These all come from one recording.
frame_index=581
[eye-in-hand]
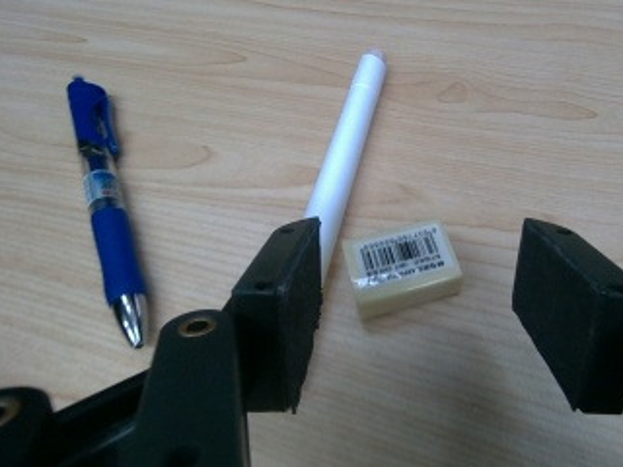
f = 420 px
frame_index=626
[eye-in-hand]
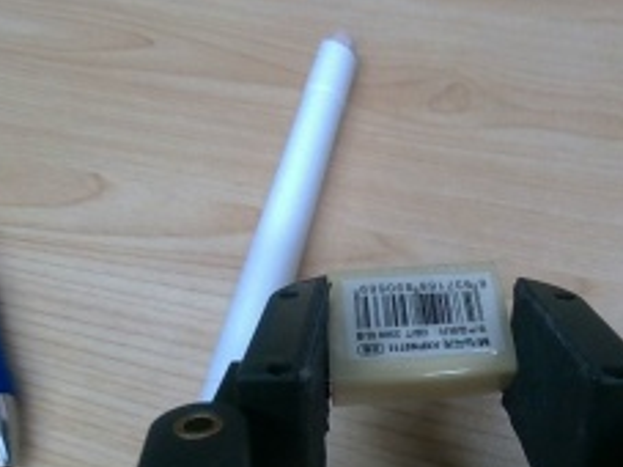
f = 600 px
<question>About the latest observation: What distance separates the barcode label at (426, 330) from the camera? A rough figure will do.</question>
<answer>About 3in.</answer>
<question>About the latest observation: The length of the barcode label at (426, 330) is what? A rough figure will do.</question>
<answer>My estimate is 1in.</answer>
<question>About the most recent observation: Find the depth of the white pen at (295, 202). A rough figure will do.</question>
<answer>Close to 6in.</answer>
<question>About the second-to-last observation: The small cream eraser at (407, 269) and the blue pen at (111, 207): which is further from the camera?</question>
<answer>The blue pen, by depth.</answer>
